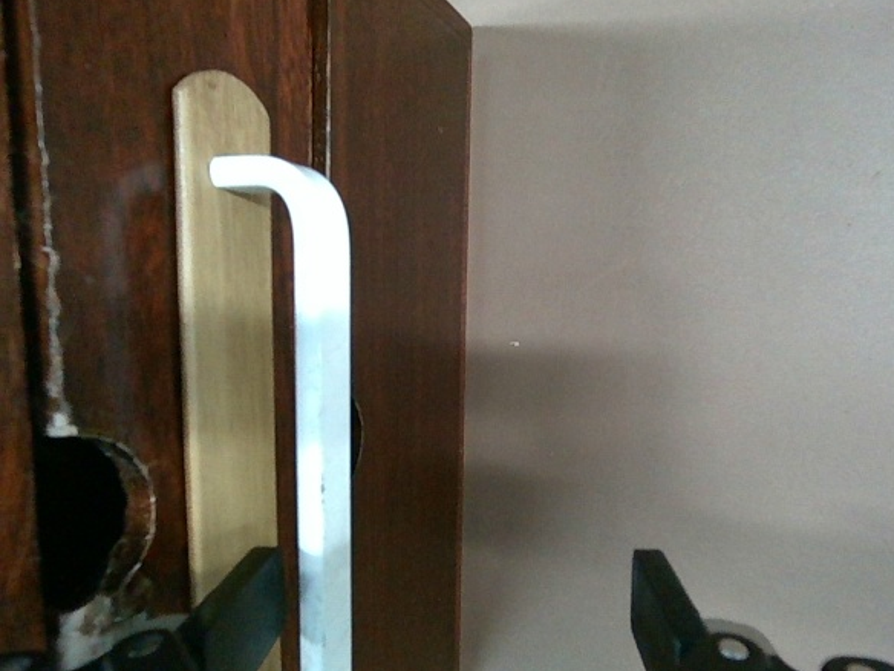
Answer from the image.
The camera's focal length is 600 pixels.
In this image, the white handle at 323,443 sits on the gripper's left.
